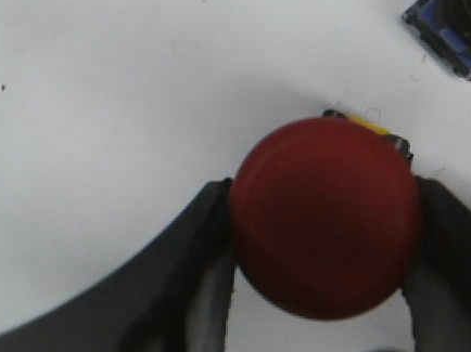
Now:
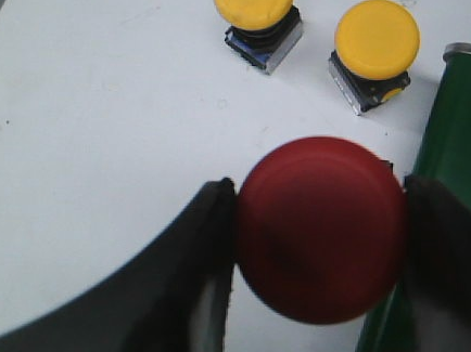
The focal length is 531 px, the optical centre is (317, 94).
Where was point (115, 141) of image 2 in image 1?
[187, 150]
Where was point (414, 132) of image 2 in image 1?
out of view
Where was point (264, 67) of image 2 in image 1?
[469, 74]
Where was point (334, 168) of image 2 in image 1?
moved
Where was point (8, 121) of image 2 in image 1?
[3, 87]
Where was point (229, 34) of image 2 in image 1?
[425, 7]
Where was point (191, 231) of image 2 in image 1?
on the gripper
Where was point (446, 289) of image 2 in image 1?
on the gripper
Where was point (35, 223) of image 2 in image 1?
[46, 268]
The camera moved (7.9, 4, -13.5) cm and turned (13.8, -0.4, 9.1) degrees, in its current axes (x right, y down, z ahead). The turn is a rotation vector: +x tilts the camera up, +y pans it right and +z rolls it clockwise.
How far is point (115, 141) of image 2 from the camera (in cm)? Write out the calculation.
Same point in image 1: (187, 150)
Lens distortion: small
With the camera's turn undone = (187, 150) rotated by (-13.8, 0.4, -9.1) degrees = (205, 306)
Parallax in y = 306 - 141 = 165 px
Pixels from centre = 306 - 94 = 212 px
Depth = (focal length * move down - pixels from centre * move ahead) / parallax = (531 * 4 - 212 * (-13.5)) / 165 = (2124 - (-2862)) / 165 = 4986 / 165 = 30.2 cm
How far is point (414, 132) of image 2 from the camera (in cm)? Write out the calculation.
Same point in image 1: out of view, so can't triangulate
Depth ~ 30.1 cm
